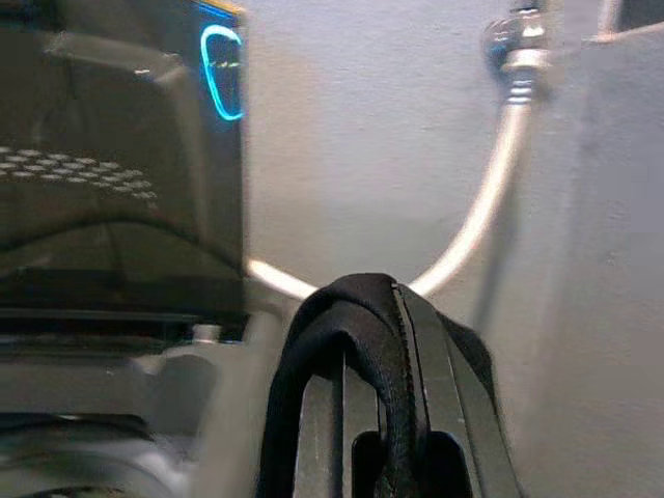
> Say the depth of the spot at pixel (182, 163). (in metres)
0.339 meters
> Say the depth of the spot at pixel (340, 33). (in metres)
0.478 meters
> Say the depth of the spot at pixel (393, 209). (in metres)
0.540 meters
